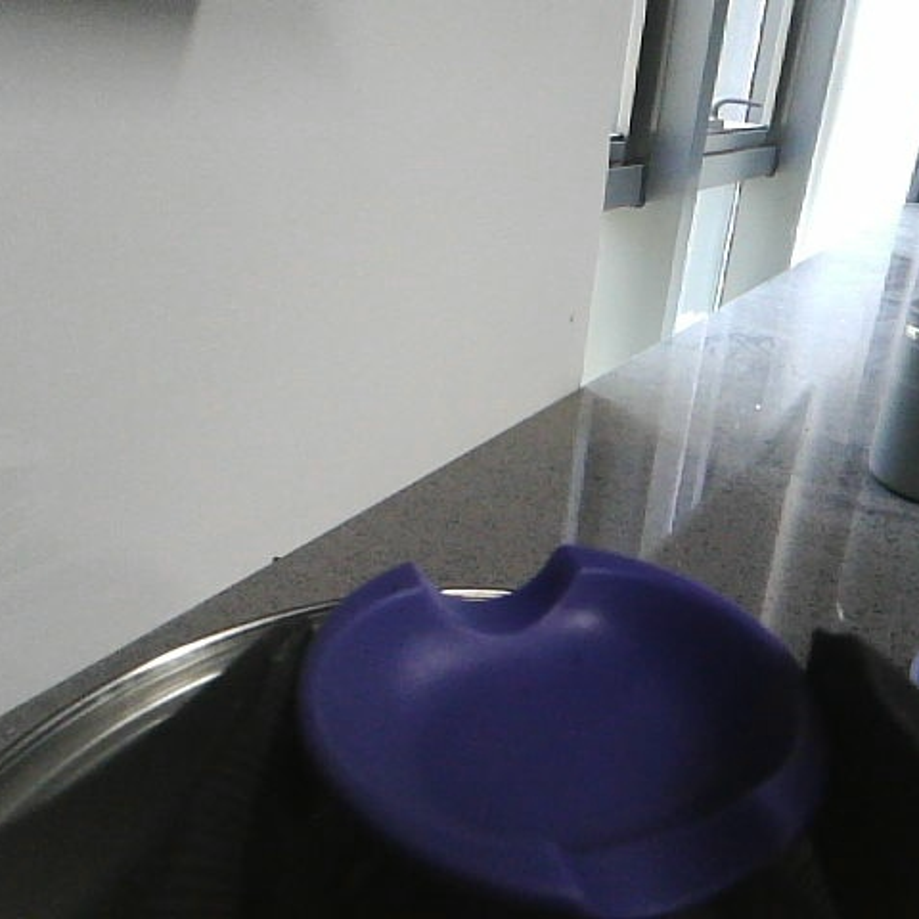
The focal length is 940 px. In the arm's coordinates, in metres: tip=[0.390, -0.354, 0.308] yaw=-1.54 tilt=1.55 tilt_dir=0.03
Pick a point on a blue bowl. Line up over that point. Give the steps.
Blue bowl: at (588, 741)
Spot straight below the gripper: (566, 689)
Offset right in the image ≈ 0.003 m
Offset up in the image ≈ -0.014 m
Image right, in the arm's axes = (cos(yaw), sin(yaw)) = (cos(-1.54), sin(-1.54)) = (0.031, -1.000)
Image up, in the arm's axes = (-sin(yaw), cos(yaw)) = (1.000, 0.031)
Move = offset right × image right + offset up × image up = 0.003 × (0.031, -1.000) + (-0.014) × (1.000, 0.031) = (-0.014, -0.003) m
Goal = tip + move = (0.390, -0.354) + (-0.014, -0.003) = (0.376, -0.357) m
Distance to move = √((-0.014)² + (-0.003)²) = 0.014 m
Lined up before the move (within 0.02 m)? 0.014 < 0.02, so yes
